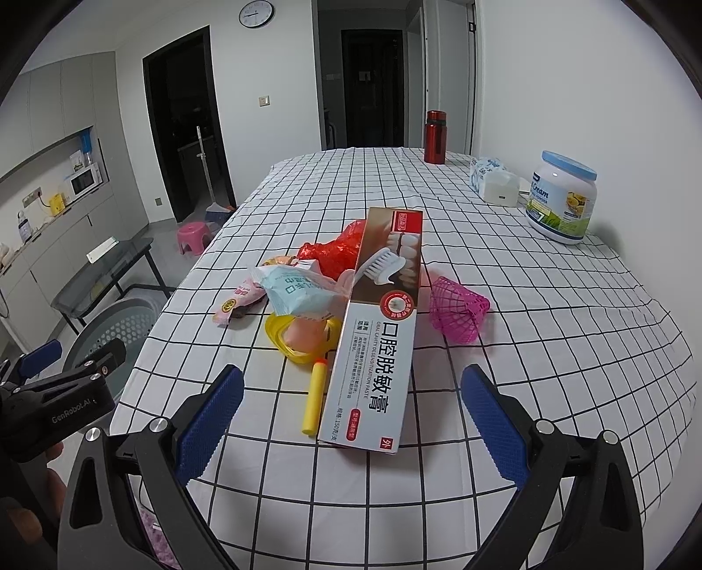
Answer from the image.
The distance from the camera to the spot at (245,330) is 28cm.
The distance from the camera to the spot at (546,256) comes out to 37cm.
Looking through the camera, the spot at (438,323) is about 27cm away.
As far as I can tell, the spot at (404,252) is 22cm from the camera.
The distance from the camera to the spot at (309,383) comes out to 23cm.
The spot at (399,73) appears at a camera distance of 256cm.
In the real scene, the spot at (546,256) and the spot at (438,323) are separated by 27cm, point to point.
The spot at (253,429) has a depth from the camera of 19cm.
